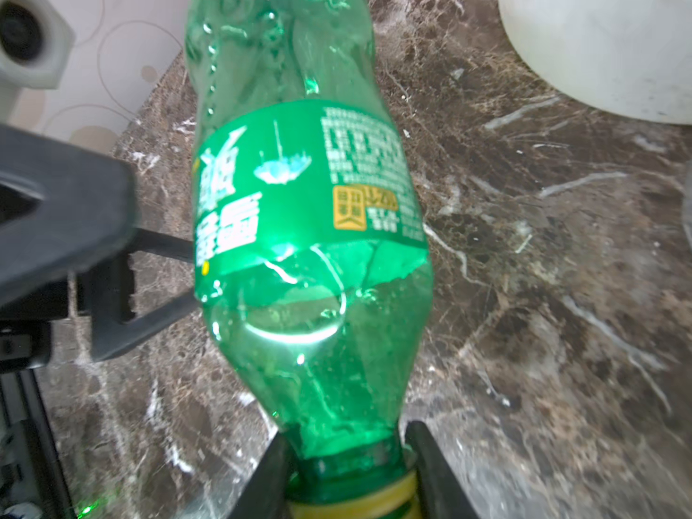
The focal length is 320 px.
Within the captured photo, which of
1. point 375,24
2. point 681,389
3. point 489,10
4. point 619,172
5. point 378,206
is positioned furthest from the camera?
point 375,24

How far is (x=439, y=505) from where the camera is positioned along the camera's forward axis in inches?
2.43

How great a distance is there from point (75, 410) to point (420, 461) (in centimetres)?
35.0

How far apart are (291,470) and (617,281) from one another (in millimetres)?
172

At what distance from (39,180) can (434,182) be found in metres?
0.19

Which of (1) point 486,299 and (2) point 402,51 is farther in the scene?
(2) point 402,51

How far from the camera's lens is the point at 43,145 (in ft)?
0.21

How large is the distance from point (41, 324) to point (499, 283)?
22.9 cm

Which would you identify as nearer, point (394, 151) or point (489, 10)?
point (394, 151)

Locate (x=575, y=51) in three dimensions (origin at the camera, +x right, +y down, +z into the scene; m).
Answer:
(0.114, -0.097, 0.154)

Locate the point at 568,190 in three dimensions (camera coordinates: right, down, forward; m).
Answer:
(0.123, -0.036, 0.172)

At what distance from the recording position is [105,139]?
1.335 feet

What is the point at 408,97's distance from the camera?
0.23m

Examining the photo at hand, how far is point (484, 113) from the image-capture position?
20.0 centimetres

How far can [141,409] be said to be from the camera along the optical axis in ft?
0.86

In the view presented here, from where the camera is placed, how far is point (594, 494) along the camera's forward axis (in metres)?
0.14

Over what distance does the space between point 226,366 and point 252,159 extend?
204 millimetres

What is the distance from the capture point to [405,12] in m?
0.24

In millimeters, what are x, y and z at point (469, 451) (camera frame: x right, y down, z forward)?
(65, 94, 164)

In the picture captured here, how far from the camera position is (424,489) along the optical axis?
0.07 m

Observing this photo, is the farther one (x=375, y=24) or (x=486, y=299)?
(x=375, y=24)

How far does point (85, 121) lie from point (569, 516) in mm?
545

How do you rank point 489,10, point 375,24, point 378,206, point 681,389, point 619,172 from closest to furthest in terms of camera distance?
point 378,206, point 681,389, point 619,172, point 489,10, point 375,24
